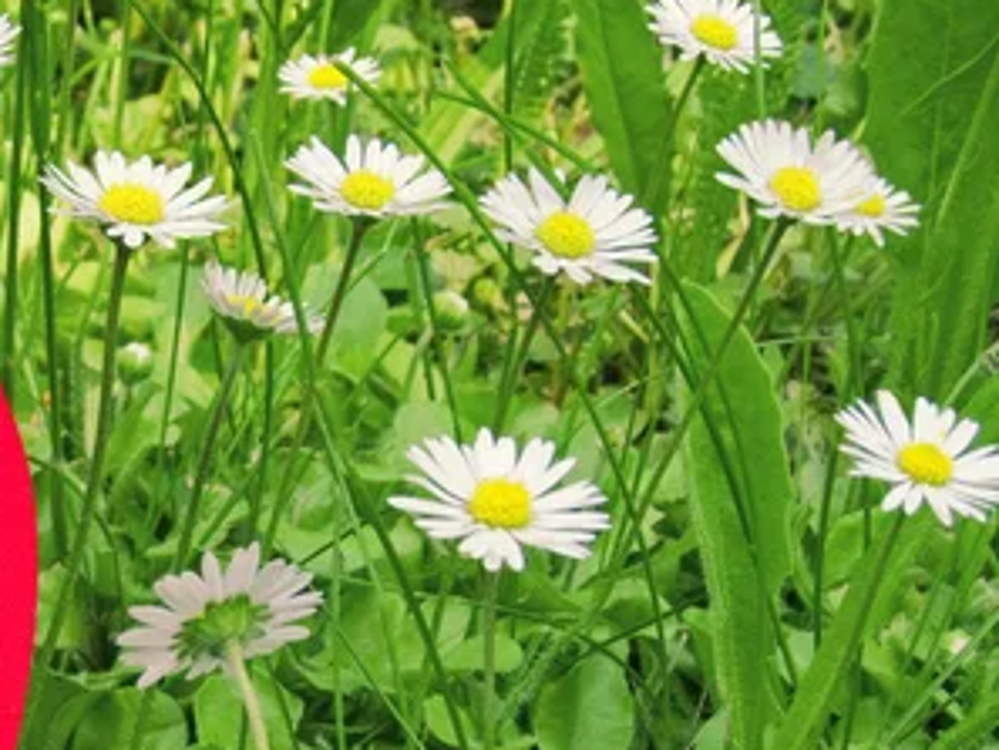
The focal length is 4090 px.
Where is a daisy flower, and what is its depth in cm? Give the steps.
Location: (502, 499)
Edge pixels: (412, 479), (607, 522)
Size in the image = sqrt((607 - 412)^2 + (522 - 479)^2) = 200 px
Physical size: about 2.2 cm
Depth = focal length * physical size / size in the image = 4090 * 2.2 / 200 = 45.0 cm
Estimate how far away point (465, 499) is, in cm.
44.9
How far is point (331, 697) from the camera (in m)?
0.523
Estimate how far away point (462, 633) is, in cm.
52.8
